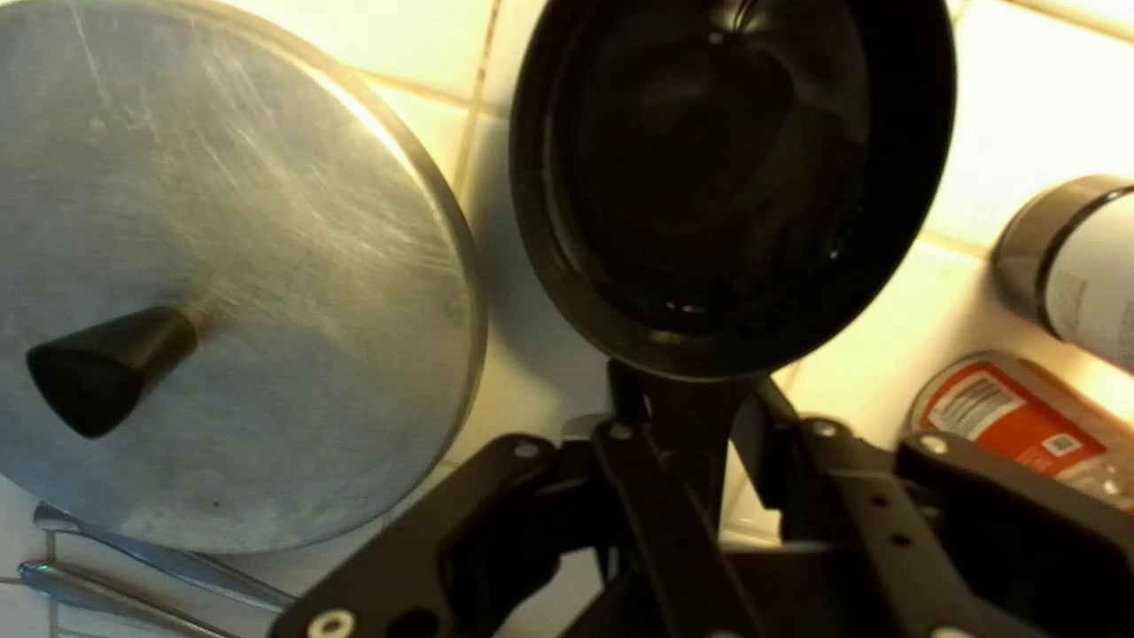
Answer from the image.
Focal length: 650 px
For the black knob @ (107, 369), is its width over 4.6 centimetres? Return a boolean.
False

